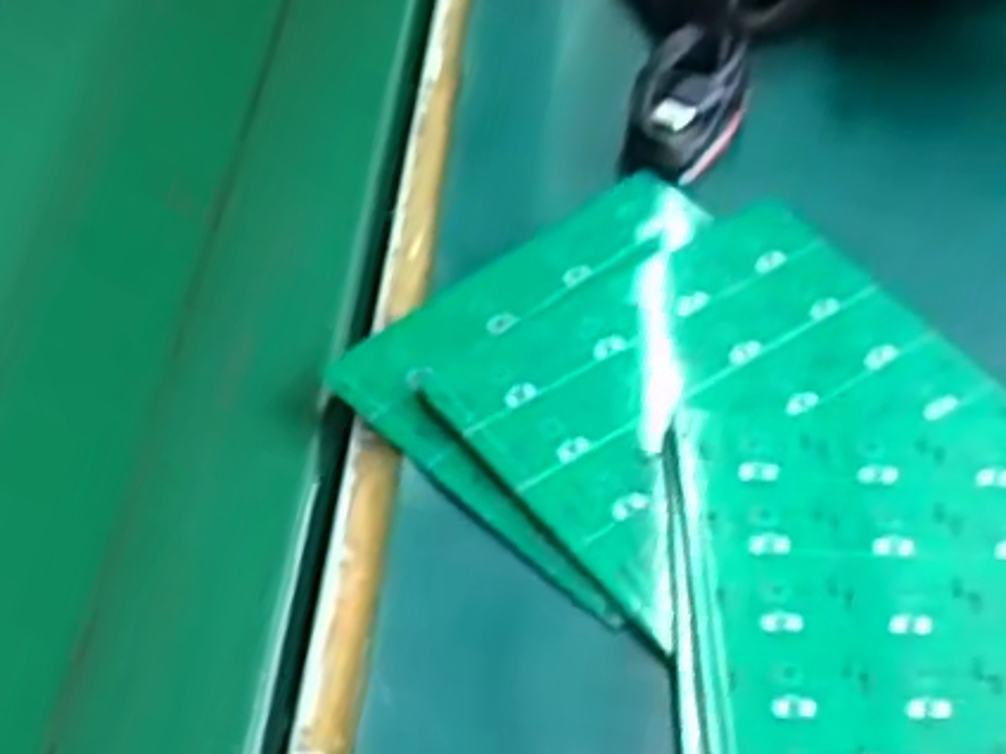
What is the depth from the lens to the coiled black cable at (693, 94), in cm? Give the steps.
Opposite edges: (687, 23), (687, 186)
True span across the line of sight ≈ 6.0 cm
Span in the image = 186 - 23 = 163 px
Focal length ≈ 1430 px
Distance = focal length · true span / span in the image = 1430 · 6.0 / 163 = 52.6 cm
